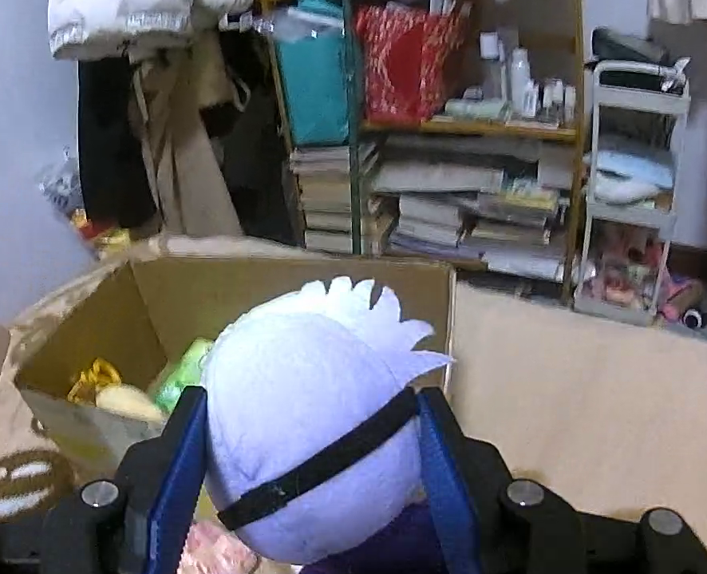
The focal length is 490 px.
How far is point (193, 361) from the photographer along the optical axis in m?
0.354

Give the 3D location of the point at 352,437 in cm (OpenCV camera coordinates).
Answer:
(0.0, 3.2, 10.3)

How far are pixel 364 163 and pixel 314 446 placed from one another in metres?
1.043

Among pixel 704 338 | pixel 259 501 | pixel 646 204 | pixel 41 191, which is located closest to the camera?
pixel 259 501

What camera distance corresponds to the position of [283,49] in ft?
3.138

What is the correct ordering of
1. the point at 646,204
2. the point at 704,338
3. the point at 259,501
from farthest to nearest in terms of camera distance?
the point at 704,338, the point at 646,204, the point at 259,501

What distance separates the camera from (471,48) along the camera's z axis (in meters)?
0.998

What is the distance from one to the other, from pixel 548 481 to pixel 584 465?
3.0 cm

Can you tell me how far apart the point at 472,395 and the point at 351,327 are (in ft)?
0.877

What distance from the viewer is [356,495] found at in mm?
103

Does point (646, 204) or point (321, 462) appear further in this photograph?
point (646, 204)

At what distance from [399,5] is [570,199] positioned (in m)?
0.544

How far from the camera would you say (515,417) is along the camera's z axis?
1.106 feet

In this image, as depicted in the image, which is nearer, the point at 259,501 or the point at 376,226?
the point at 259,501

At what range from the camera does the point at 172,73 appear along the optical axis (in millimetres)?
1031

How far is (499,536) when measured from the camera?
0.232 ft

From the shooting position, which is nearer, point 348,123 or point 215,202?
point 348,123

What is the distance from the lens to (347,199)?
1126 millimetres

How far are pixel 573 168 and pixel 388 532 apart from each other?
1015 mm

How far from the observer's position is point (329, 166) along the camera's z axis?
110.3cm

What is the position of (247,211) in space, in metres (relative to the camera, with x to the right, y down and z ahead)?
(-0.290, -0.209, 1.328)

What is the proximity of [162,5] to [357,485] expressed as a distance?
944mm

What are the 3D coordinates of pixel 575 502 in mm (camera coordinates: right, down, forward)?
(142, 135, 267)
